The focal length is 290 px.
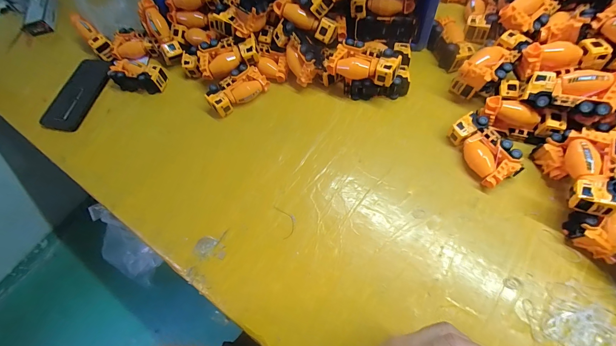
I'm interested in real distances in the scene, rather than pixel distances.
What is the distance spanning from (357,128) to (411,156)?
0.311 ft

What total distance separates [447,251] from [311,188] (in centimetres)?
20.2

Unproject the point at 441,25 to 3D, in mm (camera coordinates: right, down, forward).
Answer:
(233, -258, 502)

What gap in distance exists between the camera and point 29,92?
59.6 centimetres

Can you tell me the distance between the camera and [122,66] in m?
0.56

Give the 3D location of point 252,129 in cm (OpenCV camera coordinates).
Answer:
(-9.6, -7.5, 49.3)

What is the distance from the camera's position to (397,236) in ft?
1.27

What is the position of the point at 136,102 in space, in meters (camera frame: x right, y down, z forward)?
(-0.323, -0.133, 0.542)

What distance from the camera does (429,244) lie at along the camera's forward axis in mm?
380

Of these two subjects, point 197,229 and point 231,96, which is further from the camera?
point 231,96

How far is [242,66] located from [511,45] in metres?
0.42

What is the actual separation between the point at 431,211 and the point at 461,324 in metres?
0.14

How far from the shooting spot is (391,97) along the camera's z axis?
1.595 ft

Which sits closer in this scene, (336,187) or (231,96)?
(336,187)

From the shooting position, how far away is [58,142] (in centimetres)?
52.4

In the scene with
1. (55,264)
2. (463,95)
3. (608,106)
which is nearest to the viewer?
(608,106)

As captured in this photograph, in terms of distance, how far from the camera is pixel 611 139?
13.46 inches

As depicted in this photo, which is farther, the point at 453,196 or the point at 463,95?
the point at 463,95

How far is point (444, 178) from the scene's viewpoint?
1.364ft

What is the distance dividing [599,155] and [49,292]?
1790 millimetres

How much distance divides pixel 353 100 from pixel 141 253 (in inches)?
29.92

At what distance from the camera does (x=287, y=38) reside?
486mm

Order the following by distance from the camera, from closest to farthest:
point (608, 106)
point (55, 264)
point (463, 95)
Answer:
point (608, 106) → point (463, 95) → point (55, 264)
